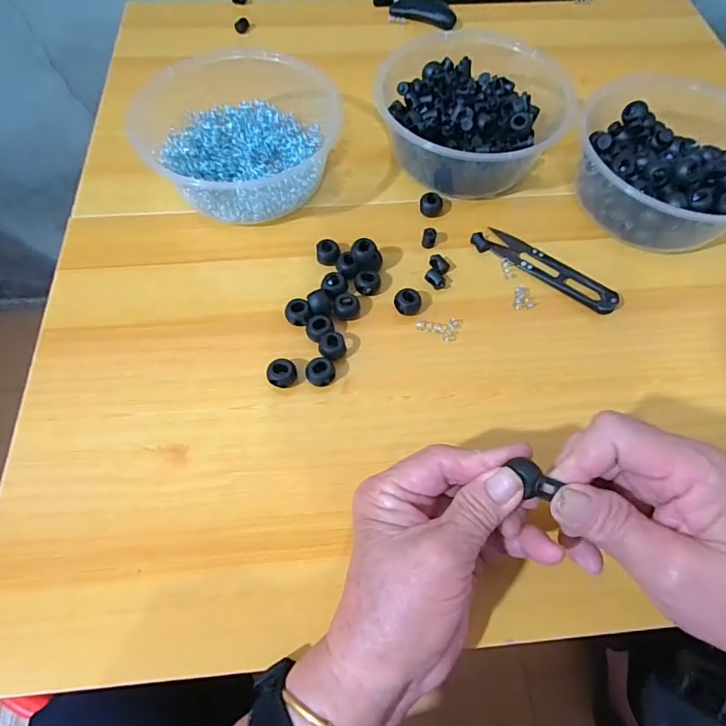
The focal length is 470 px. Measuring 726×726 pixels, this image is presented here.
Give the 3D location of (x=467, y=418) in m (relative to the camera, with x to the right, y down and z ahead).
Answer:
(0.062, 0.033, 0.279)

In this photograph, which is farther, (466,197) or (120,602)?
(466,197)

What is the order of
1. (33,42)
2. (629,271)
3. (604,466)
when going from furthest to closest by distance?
(33,42) → (629,271) → (604,466)

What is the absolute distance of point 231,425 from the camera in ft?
0.903

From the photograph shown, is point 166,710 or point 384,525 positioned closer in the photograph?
point 384,525

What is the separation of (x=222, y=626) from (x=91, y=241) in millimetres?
266

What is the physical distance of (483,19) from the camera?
1.531 feet

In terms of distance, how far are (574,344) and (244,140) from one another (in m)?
0.278

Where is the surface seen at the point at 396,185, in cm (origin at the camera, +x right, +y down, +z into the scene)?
(2.6, -13.7, 36.3)

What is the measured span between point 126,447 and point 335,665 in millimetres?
164

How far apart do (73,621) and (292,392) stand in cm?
15.5

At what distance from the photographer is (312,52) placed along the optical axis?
17.82 inches

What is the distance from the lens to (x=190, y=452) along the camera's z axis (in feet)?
0.875

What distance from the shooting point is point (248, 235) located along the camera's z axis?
339mm

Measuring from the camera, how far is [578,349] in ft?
0.994

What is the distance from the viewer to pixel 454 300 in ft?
1.041

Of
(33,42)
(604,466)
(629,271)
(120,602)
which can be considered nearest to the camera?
(604,466)

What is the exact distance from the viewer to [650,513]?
7.46 inches

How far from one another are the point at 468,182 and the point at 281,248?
5.63 inches

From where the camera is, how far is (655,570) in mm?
169

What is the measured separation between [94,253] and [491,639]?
1.113 ft

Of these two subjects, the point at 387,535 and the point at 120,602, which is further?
the point at 120,602

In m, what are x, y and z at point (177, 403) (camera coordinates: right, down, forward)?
(-0.111, 0.024, 0.280)
